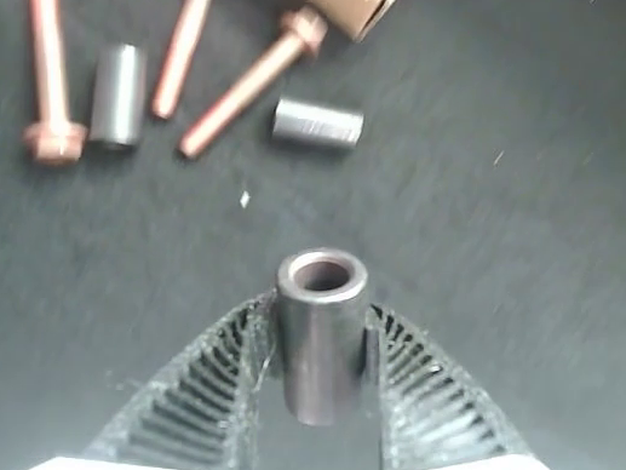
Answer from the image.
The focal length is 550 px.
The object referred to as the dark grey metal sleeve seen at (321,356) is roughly 4.1 centimetres long.
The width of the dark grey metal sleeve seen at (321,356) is 1.9 centimetres.
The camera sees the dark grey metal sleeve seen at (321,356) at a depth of 11.6 centimetres.
